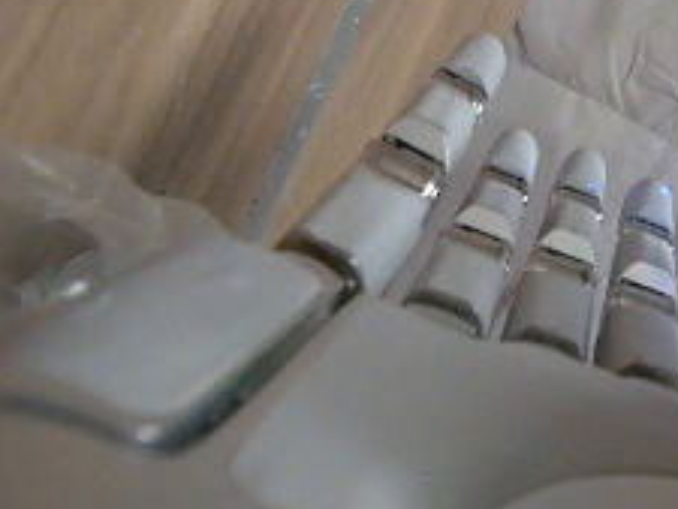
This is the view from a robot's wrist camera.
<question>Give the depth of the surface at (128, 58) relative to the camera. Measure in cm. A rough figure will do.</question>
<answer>18 centimetres.</answer>
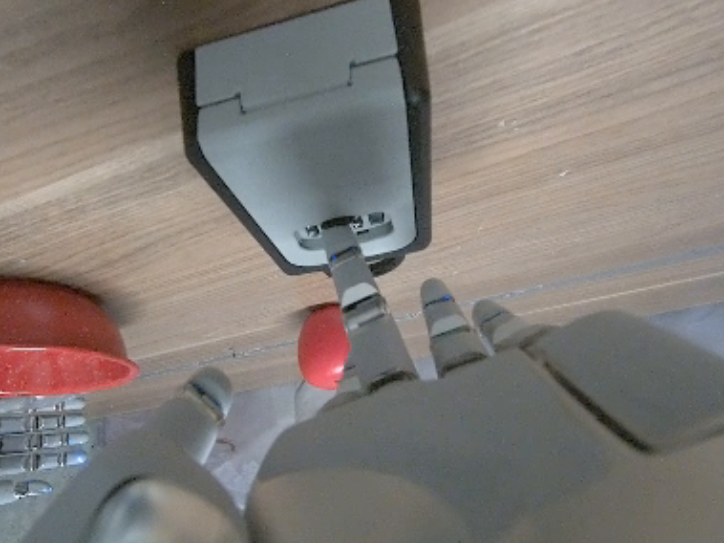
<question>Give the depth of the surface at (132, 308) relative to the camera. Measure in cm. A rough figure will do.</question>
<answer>36 centimetres.</answer>
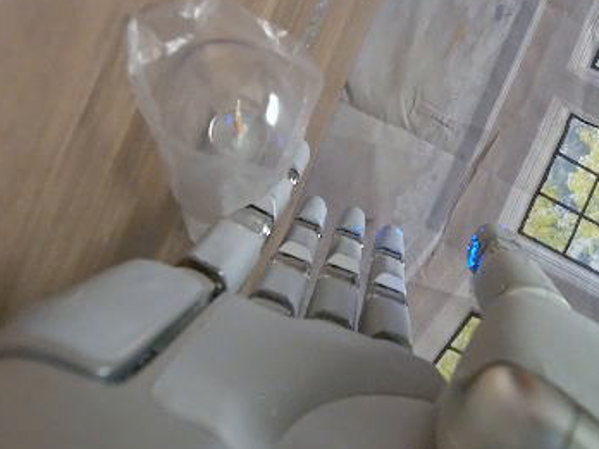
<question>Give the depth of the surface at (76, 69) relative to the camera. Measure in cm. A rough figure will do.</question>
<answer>10 centimetres.</answer>
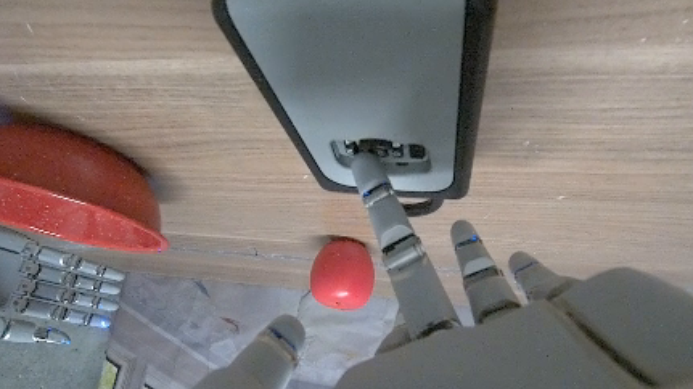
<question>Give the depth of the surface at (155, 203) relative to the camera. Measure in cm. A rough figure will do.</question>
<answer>34 centimetres.</answer>
